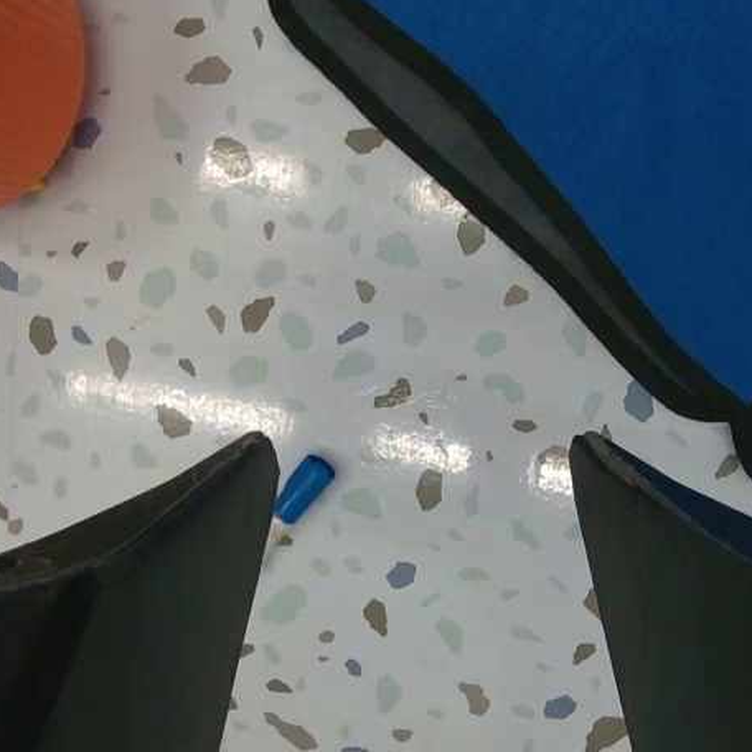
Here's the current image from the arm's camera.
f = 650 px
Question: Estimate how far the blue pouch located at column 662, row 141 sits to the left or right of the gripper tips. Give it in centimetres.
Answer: Right 9.6 centimetres.

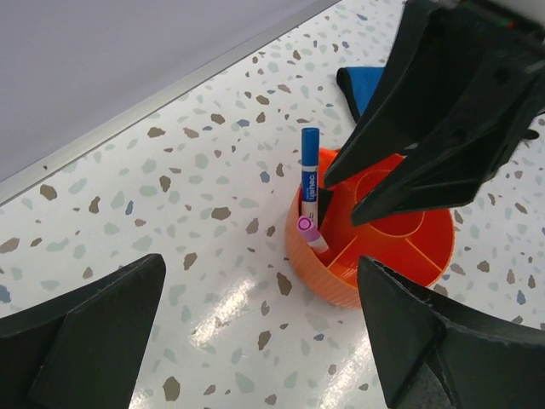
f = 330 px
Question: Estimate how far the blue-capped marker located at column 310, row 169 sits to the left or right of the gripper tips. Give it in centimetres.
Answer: Right 3.7 centimetres.

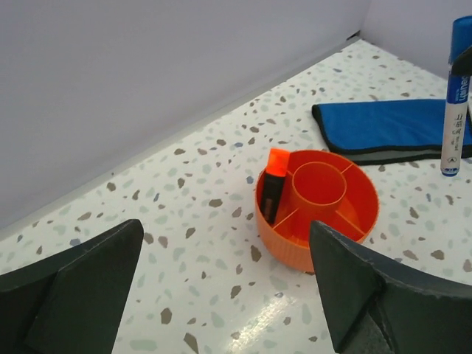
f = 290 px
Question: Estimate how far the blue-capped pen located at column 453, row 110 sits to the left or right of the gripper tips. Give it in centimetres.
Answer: Right 18.7 centimetres.

